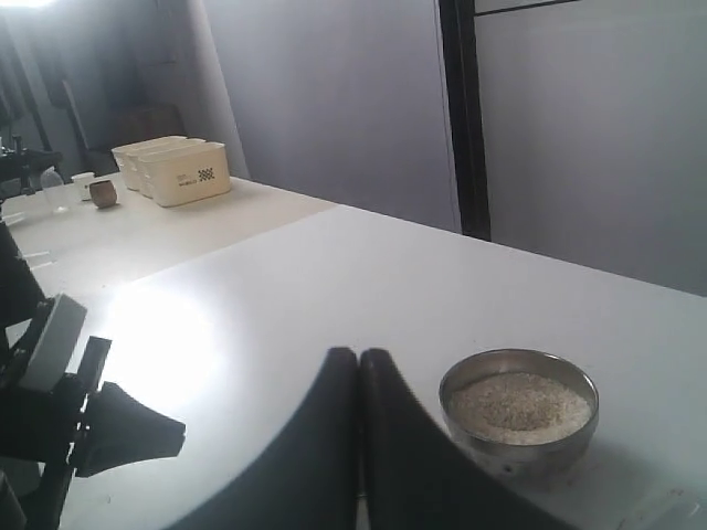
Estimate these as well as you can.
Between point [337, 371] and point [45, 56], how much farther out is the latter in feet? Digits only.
9.1
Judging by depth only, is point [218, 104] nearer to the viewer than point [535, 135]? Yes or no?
no
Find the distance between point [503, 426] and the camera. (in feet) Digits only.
1.6
